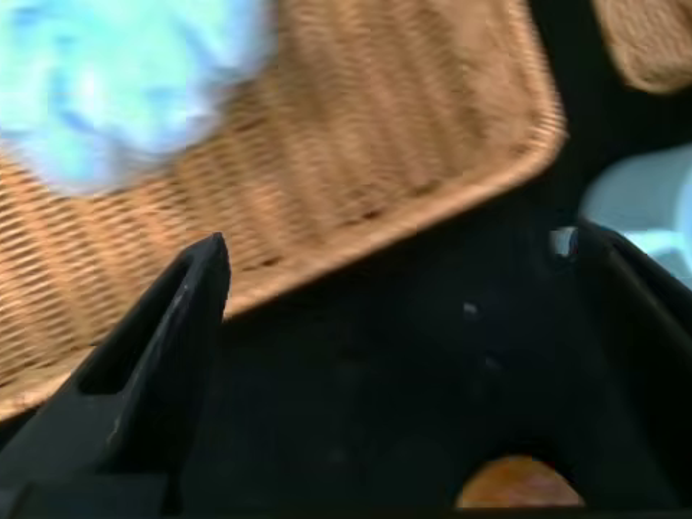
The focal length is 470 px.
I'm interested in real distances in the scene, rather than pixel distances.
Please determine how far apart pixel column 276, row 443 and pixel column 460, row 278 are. 0.147 meters.
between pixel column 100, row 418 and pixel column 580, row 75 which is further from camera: Pixel column 580, row 75.
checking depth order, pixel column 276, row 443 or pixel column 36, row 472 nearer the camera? Pixel column 36, row 472.
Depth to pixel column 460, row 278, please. 0.279 meters.
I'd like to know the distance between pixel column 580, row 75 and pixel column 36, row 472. 0.313 meters.
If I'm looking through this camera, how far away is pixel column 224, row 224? 0.261 meters.
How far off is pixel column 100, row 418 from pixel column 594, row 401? 0.301 meters.
